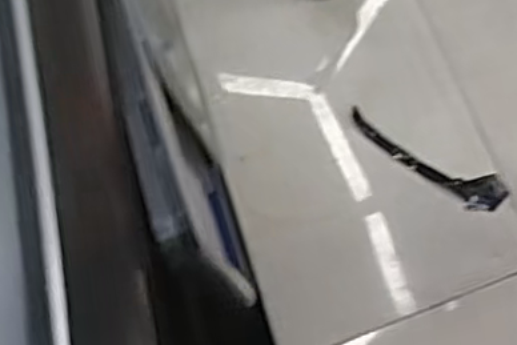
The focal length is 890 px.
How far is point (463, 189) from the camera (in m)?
1.13
